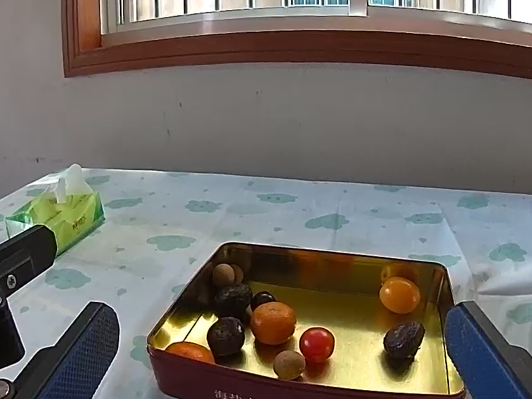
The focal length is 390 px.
Horizontal direction for moving the brown longan to the dark wrinkled fruit seen at (404, 340)? (left/right)
Right.
Looking at this image, is the dark wrinkled fruit seen at (404, 340) placed to the right or the left of the red cherry tomato seen at (317, 344)?
Right.
The orange mandarin is where the dark wrinkled fruit seen at (404, 340) has to end up. Which way does it move, left or right?
Left.
Does the orange mandarin span more than 2 cm in width?
Yes.
